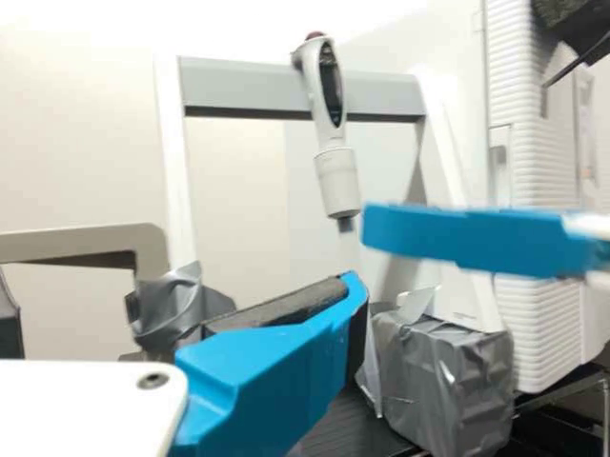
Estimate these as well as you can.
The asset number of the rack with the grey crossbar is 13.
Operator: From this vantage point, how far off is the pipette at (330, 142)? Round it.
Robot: approx. 0.37 m
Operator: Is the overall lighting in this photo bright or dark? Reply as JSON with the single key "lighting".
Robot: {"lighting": "bright"}
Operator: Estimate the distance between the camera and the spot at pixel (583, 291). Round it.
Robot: approx. 0.50 m
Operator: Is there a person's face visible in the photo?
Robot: No, there is no face visible in the photo.
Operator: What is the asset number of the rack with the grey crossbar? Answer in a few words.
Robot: Asset number 13
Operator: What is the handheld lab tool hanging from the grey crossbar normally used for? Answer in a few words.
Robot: Measuring and transferring small liquid volumes
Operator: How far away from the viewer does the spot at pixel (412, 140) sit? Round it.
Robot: approx. 0.50 m
